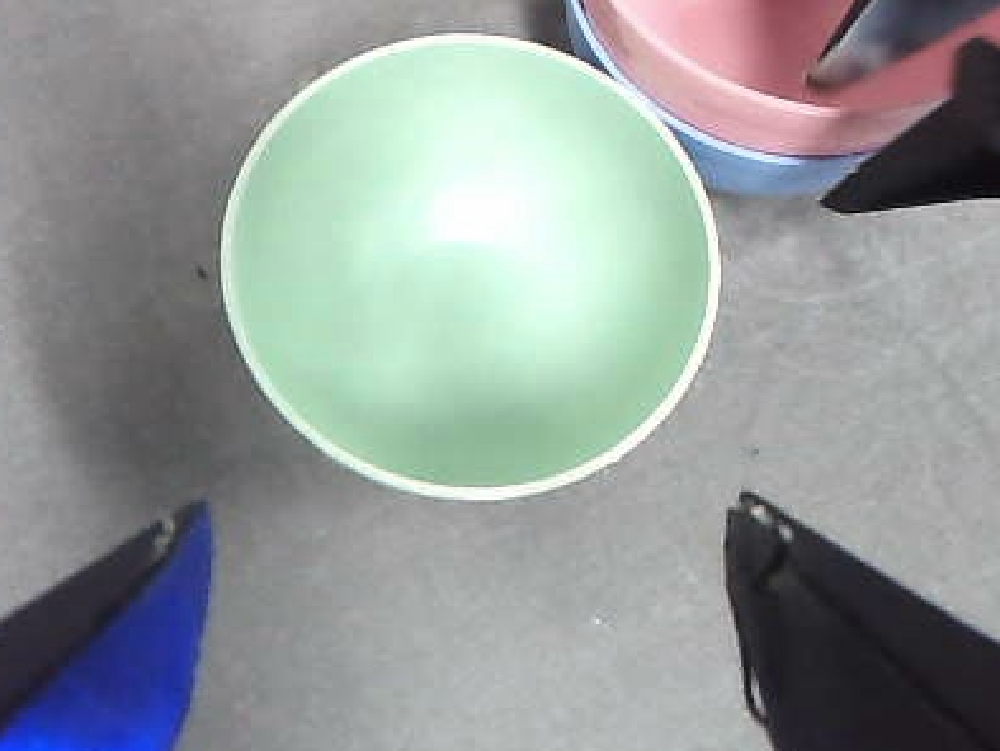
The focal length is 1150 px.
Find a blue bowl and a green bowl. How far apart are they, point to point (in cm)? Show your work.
Blue bowl: pixel (734, 168), depth ≈ 37.8 cm
Green bowl: pixel (473, 252), depth ≈ 42.0 cm
Gap across the image ≈ 8.9 cm
Depth gap = 42.0 − 37.8 = 4.2 cm
Distance = √(gap across the image² + depth gap²) = √(8.9² + 4.2²) = 9.8 cm
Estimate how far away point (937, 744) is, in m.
0.087
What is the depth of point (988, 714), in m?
0.084
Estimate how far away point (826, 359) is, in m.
0.422
